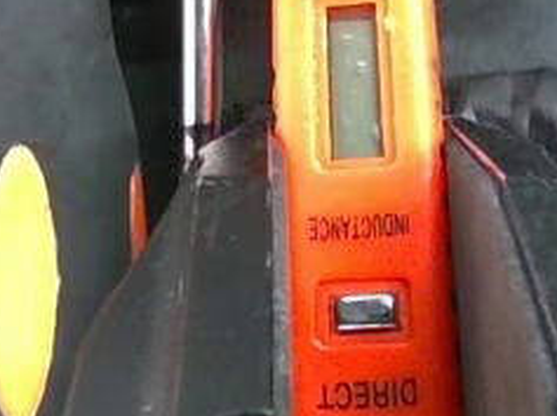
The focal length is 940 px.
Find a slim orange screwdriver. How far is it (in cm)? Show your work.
Location: (353, 55)
Endpoints: (276, 64), (438, 56)
Apparent size = sqrt((438 - 276)^2 + (64 - 56)^2) = 162 px
Physical size ≈ 1.6 cm
Distance = focal length * physical size / apparent size = 940 * 1.6 / 162 = 9.3 cm
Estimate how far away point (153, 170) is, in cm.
11.5
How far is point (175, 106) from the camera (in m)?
0.116
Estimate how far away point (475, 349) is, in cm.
7.9
